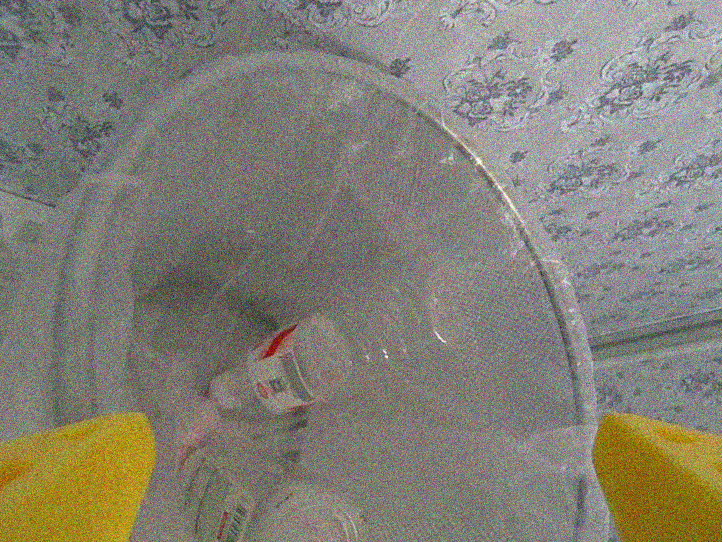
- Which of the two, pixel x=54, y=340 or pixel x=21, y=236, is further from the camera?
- pixel x=21, y=236
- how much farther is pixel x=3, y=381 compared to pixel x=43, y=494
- 27 mm more distance.
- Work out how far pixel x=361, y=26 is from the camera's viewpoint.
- About 223 mm.
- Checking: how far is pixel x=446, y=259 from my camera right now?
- I'd say 296 mm.
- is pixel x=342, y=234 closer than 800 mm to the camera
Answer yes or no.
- Yes
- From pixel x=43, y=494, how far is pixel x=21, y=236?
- Around 353 mm.
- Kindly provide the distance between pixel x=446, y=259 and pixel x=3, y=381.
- approx 244 mm
